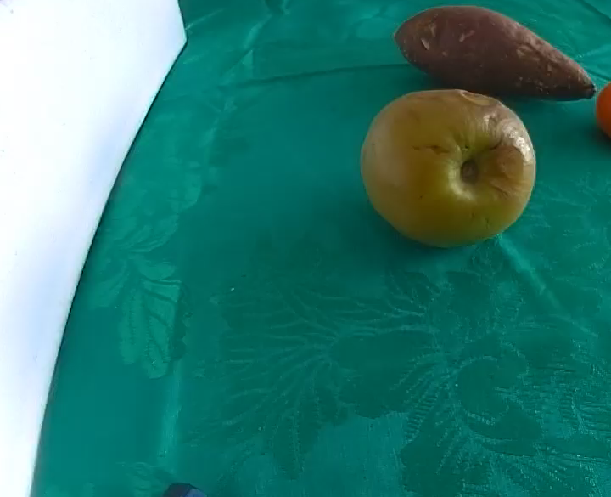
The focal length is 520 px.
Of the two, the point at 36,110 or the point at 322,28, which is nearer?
the point at 36,110

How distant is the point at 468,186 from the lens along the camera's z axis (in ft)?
0.44

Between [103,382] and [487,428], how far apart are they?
0.11 metres

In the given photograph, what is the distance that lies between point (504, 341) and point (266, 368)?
6.5cm

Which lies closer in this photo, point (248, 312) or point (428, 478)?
point (428, 478)

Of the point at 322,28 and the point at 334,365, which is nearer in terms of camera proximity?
the point at 334,365

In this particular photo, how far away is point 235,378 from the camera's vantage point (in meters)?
0.14

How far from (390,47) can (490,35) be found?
0.266ft

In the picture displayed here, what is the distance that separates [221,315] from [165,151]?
0.359 feet

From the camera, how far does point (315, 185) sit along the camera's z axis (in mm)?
193

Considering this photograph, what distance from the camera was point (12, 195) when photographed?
0.15 m

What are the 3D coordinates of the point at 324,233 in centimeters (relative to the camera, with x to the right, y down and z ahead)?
(0.6, -0.5, 17.4)

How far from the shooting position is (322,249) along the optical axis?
16.8 centimetres

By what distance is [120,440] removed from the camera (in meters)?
0.13

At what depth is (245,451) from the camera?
0.403 ft

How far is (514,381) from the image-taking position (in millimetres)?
121

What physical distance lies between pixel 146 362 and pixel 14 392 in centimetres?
4.2

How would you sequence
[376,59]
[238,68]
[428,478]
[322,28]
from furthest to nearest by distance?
[322,28]
[238,68]
[376,59]
[428,478]

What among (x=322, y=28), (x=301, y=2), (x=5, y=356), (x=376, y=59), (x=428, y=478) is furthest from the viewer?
(x=301, y=2)

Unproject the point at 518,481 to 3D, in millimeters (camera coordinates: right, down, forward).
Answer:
(47, 52, 103)

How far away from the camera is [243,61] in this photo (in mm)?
296

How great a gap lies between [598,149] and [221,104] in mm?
178

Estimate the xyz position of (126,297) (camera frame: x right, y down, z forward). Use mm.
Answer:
(-61, 14, 171)
